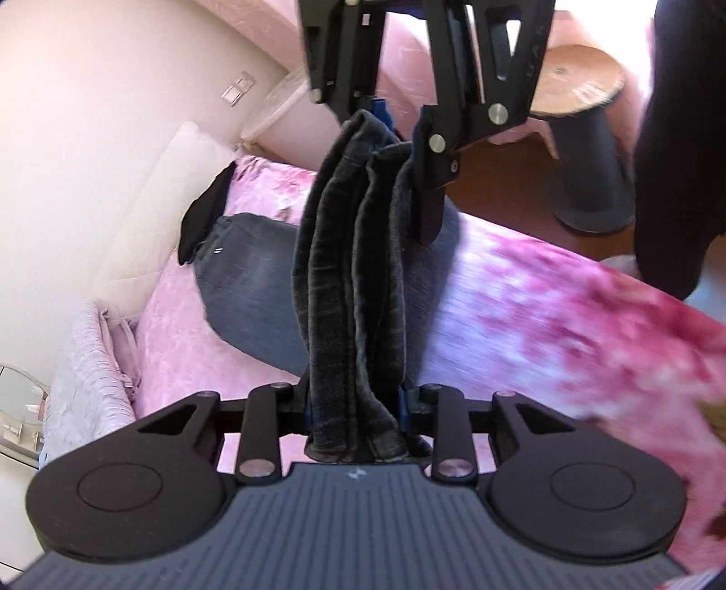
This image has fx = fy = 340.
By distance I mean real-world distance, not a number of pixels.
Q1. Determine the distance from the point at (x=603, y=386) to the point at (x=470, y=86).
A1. 8.2 inches

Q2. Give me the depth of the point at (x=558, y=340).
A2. 8.7 inches

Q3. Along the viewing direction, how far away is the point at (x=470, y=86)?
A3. 3.3 inches

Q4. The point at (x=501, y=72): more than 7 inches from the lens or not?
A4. No

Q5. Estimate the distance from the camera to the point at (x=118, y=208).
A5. 46.5 inches

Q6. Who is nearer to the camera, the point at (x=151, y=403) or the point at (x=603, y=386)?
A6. The point at (x=603, y=386)

